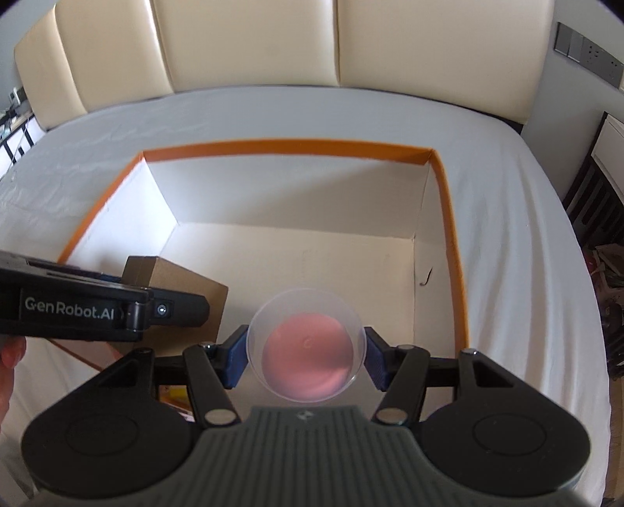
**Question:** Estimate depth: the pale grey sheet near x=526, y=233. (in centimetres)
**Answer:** 27.8 centimetres

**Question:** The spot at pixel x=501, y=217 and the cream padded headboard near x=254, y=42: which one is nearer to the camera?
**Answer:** the spot at pixel x=501, y=217

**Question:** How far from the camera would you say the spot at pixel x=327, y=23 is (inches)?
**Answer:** 16.6 inches

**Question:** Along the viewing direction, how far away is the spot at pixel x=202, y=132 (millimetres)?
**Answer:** 464 millimetres

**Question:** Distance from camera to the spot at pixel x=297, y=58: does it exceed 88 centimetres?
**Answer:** nope

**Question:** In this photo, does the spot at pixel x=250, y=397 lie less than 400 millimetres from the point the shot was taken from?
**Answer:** yep

